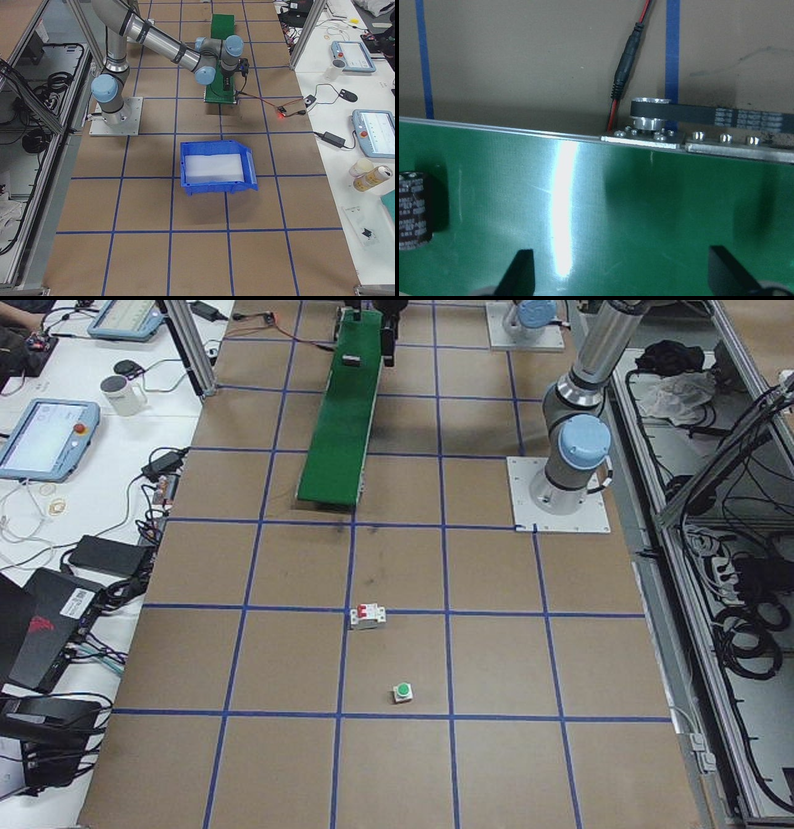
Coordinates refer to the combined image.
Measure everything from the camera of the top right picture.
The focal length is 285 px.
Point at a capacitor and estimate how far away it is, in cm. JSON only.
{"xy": [412, 210], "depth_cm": 20.5}
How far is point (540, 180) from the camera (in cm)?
19.4
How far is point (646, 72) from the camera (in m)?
0.229
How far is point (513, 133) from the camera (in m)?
0.195
